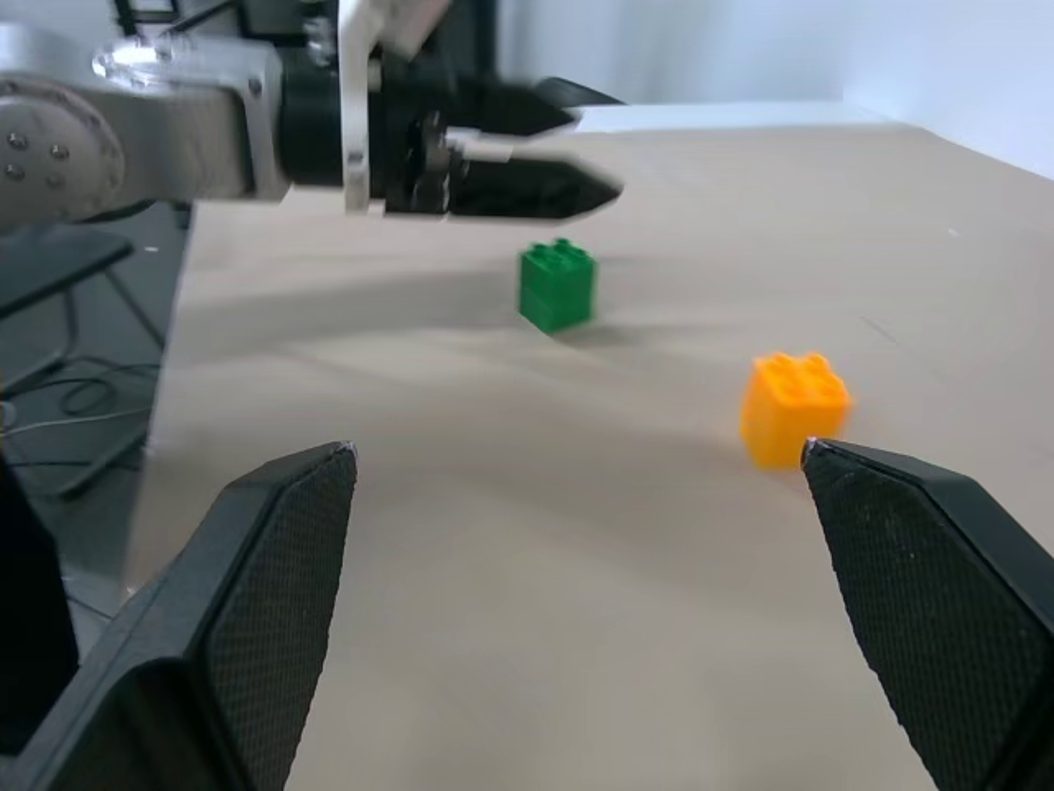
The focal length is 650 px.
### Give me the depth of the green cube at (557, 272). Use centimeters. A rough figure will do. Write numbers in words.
thirty-three centimetres

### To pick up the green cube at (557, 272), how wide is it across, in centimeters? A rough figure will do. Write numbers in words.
four centimetres

